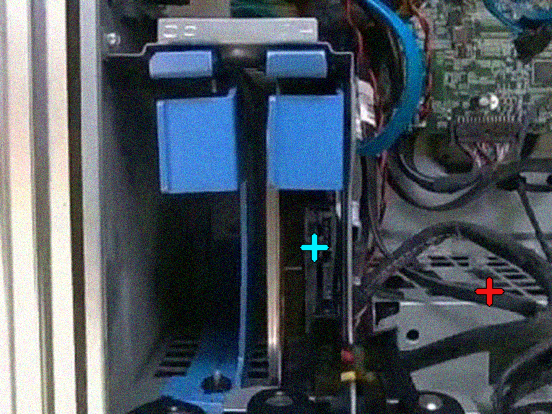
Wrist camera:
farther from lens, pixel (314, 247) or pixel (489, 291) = Pixel (489, 291).
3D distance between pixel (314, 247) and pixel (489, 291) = 0.09 metres.
